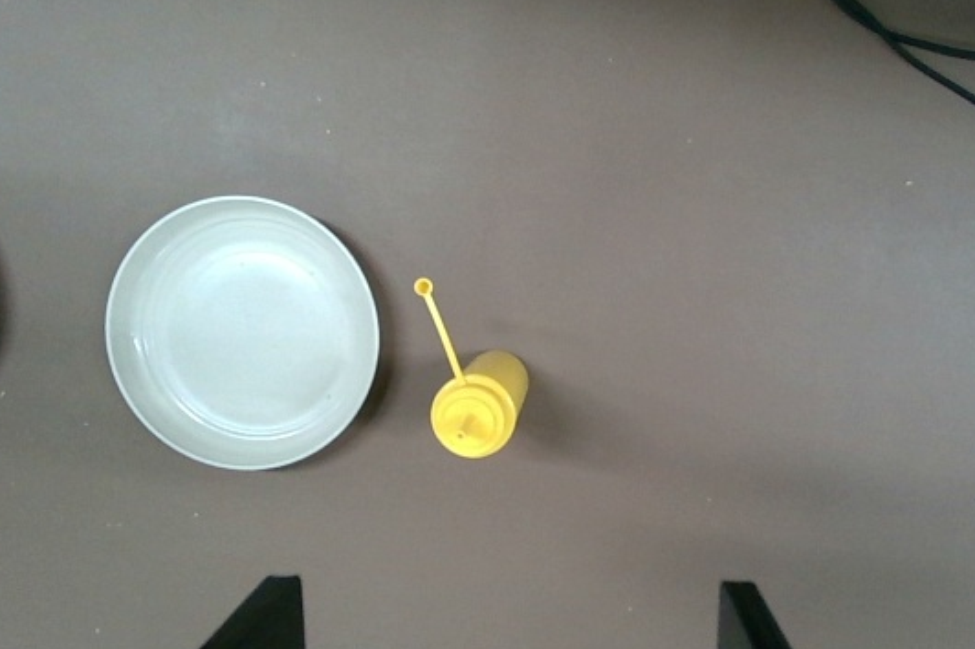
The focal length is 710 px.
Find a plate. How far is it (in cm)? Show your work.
Pixel: (242, 325)
Opposite edges: (107, 332), (378, 332)
Size in pixels = 378 − 107 = 271 px
True size ≈ 19.7 cm
Distance from the camera = focal length × true size / size in pixels = 710 × 19.7 / 271 = 51.6 cm
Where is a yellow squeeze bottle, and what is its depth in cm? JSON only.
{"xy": [475, 409], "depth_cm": 39.3}
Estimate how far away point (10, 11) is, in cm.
51.4
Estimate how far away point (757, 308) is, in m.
0.530
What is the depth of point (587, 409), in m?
0.536
